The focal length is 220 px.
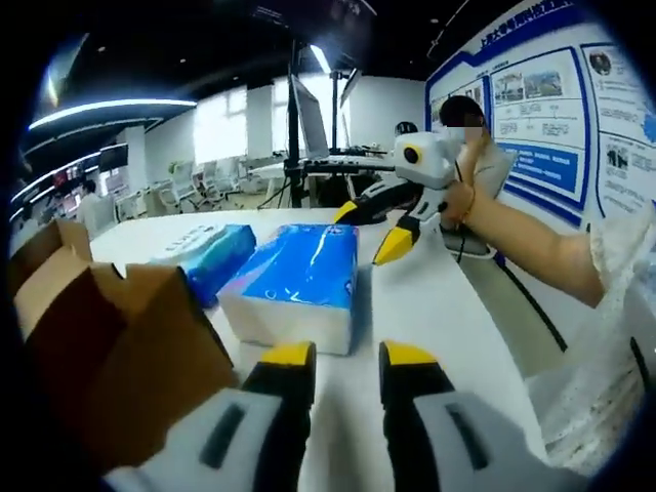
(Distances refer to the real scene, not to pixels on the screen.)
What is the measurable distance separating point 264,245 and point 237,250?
76 mm

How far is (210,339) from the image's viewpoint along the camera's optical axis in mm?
108

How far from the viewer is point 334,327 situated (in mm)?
136

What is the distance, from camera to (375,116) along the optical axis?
3.543m

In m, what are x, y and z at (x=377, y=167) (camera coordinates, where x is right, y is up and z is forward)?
(0.084, 0.200, 0.501)

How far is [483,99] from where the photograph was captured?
59.15 inches

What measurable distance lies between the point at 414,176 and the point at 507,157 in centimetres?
84.4

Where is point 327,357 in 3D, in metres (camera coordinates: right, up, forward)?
(-0.012, -0.083, 0.150)

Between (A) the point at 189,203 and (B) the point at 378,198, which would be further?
(A) the point at 189,203

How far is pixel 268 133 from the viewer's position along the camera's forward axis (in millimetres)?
3716

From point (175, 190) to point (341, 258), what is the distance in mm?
3243

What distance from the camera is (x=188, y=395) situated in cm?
7.4

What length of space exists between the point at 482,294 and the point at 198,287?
171.9 centimetres

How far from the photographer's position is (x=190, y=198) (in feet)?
8.610

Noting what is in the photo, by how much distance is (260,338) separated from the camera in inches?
6.01

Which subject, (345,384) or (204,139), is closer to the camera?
(345,384)

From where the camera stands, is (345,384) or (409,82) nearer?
(345,384)

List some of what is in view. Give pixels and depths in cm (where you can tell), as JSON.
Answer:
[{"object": "blue soft tissue pack", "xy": [297, 282], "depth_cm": 15.1}, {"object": "smaller blue wipes pack", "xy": [210, 256], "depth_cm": 20.0}, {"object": "open brown cardboard shoe box", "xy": [103, 349]}, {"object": "white table", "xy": [431, 308], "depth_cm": 19.7}]
